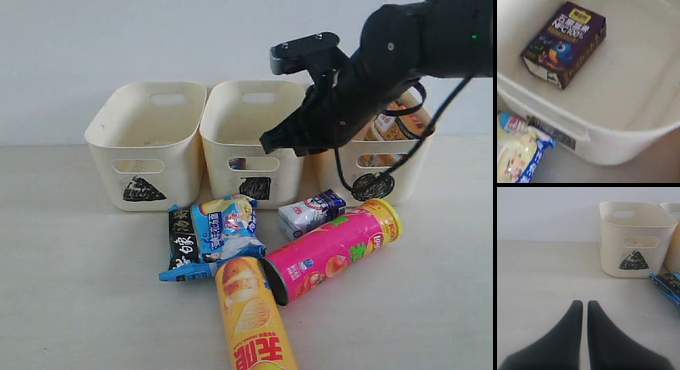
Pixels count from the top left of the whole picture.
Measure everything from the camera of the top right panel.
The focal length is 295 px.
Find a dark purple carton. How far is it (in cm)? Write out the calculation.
Pixel: (565, 44)
Endpoints: (537, 77), (590, 10)
Span in pixels = sqrt((590 - 537)^2 + (77 - 10)^2) = 85 px
Physical span ≈ 9.1 cm
Depth = focal length * physical span / span in pixels = 295 * 9.1 / 85 = 31.6 cm
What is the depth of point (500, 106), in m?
0.322
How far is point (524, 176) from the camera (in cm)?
25.9
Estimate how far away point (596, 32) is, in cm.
31.4
